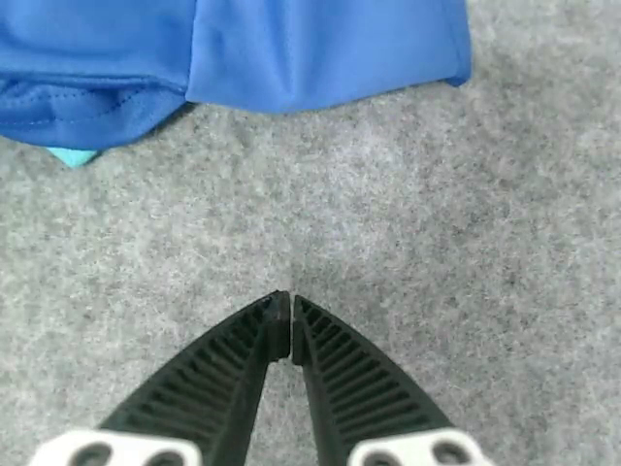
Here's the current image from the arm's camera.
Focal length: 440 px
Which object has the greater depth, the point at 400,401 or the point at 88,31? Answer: the point at 88,31
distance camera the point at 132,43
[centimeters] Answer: 13.1 cm
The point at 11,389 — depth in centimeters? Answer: 13.2 cm
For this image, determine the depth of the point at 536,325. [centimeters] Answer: 13.9 cm
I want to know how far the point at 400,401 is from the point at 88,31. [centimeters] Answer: 13.3 cm
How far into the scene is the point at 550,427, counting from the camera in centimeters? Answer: 13.7 cm
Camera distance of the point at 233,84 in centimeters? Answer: 13.3 cm
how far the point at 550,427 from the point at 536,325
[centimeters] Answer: 3.2 cm
